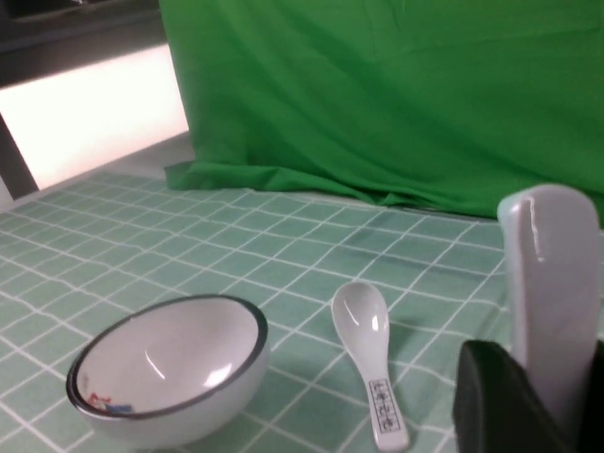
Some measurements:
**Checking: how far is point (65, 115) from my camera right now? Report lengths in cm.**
150.0cm

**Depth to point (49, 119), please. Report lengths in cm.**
146.9cm

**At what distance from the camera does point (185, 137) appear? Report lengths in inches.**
37.4in

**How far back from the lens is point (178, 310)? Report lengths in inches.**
14.7in

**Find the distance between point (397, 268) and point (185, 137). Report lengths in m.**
0.587m

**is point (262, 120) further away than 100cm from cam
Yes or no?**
no

